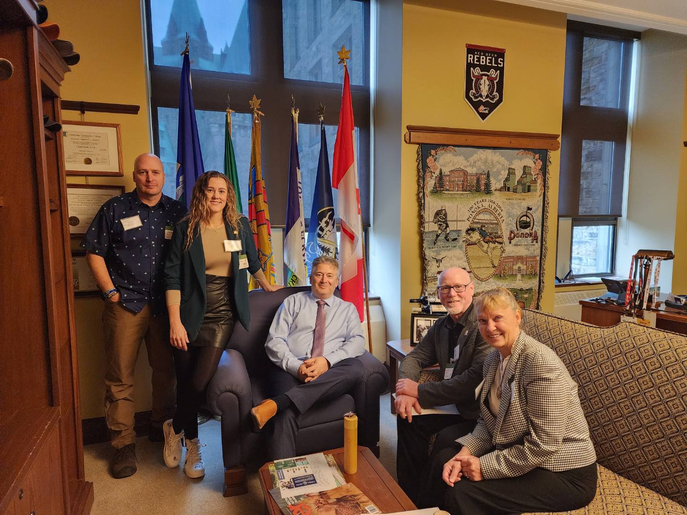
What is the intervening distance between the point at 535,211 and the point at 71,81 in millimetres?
3525

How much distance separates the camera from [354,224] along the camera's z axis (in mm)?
3100

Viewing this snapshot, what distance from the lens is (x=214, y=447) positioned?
2.56 meters

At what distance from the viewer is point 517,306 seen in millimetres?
1566

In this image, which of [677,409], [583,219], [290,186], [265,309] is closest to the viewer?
[677,409]

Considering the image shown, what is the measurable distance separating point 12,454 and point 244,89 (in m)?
2.71

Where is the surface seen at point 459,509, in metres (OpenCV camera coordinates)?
(0.40, 0.86, 1.45)

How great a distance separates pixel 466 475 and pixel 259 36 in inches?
125

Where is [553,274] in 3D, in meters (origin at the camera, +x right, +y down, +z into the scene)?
(1.90, 0.16, 3.86)

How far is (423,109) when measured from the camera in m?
3.29

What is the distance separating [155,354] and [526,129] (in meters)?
3.33

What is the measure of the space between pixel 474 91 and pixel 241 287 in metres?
2.44

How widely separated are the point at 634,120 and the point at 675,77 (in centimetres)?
48

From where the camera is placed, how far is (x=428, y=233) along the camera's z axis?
11.0 feet

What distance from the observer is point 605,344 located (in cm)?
171

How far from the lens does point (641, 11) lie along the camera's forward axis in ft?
10.9

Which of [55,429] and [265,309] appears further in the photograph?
[265,309]

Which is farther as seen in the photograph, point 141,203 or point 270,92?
point 270,92

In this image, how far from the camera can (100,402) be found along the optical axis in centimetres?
268

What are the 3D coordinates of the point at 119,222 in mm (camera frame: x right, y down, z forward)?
(-1211, -190, 2303)

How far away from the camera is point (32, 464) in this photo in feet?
4.21

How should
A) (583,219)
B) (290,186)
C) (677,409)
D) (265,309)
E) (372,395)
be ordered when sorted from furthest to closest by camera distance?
(583,219)
(290,186)
(265,309)
(372,395)
(677,409)

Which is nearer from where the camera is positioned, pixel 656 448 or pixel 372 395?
pixel 656 448
